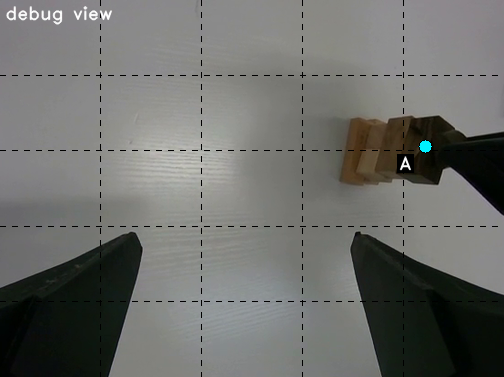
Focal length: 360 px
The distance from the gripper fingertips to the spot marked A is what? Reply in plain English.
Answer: 25.7 centimetres away.
